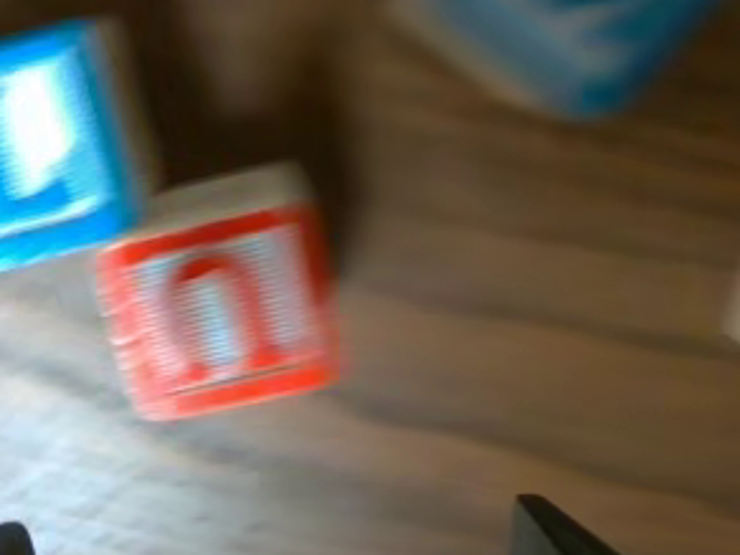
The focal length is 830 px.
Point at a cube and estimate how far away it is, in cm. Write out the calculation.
Pixel: (216, 305)
Endpoints: (192, 185), (243, 404)
Span in the image = √((243 − 192)² + (404 − 185)²) = 225 px
Physical span ≈ 3.6 cm
Depth = focal length × physical span ÷ span in the image = 830 × 3.6 ÷ 225 = 13.3 cm
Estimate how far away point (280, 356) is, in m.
0.13
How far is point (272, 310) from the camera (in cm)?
12.7
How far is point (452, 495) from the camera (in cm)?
16.7
